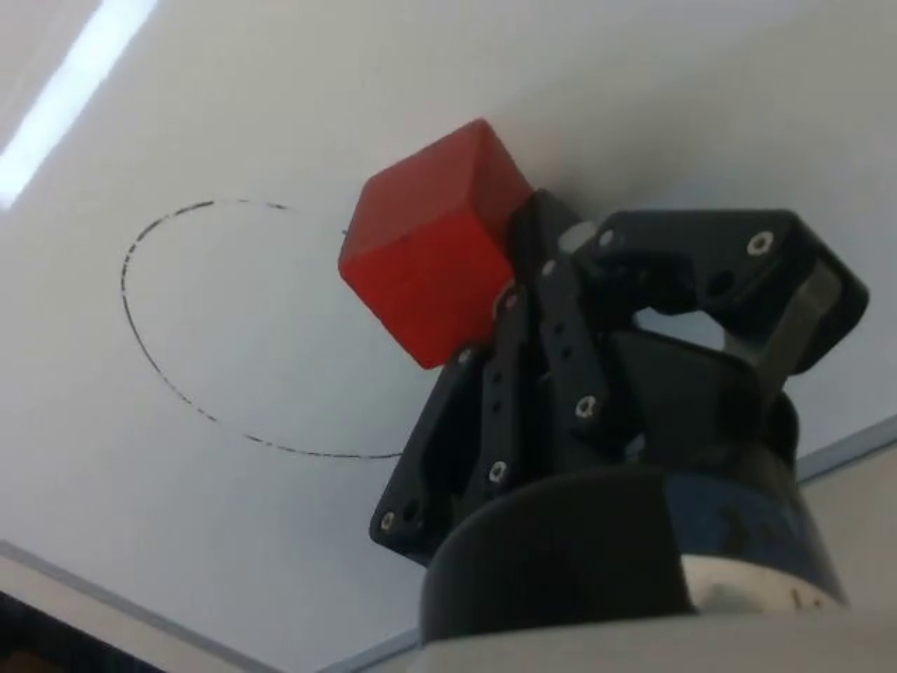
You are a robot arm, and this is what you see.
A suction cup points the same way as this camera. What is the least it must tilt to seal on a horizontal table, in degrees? 45°
